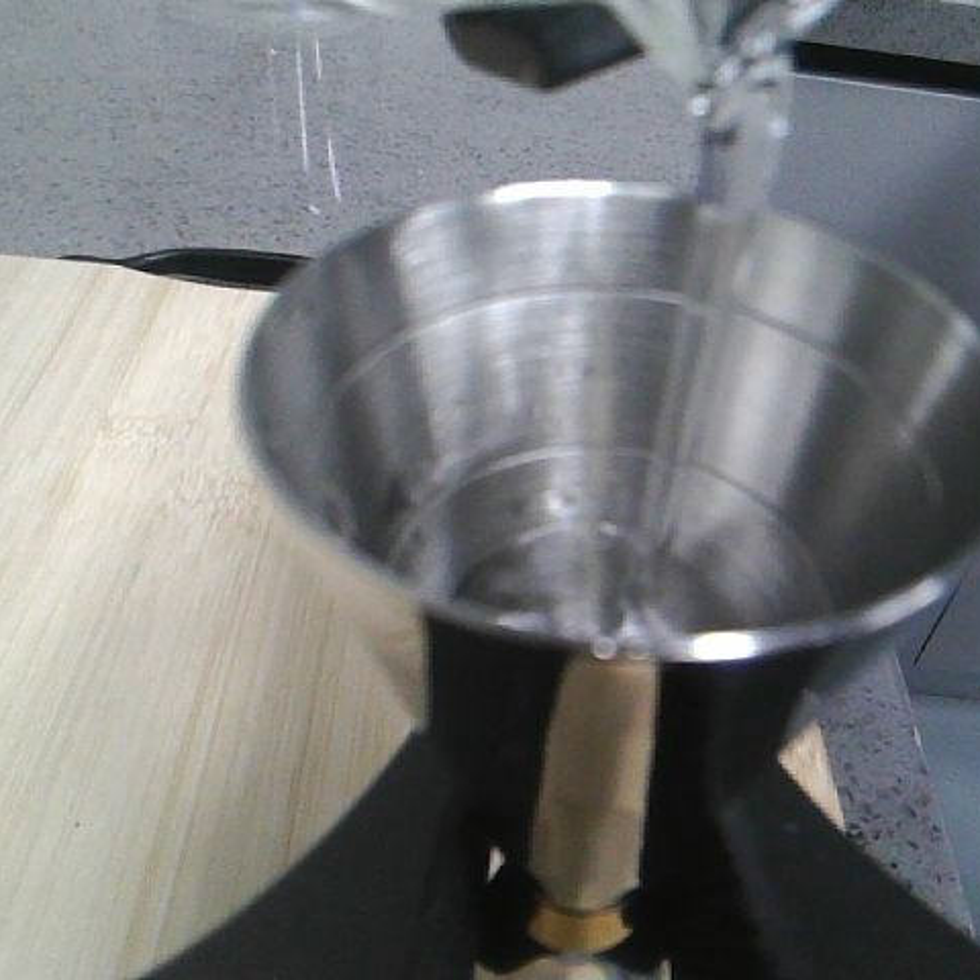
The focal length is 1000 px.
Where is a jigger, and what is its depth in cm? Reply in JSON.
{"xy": [627, 458], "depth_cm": 12.9}
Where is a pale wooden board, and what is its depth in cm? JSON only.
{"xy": [164, 713], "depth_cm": 18.7}
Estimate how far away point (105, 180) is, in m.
0.362
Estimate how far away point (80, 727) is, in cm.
18.3
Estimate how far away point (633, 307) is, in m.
0.112
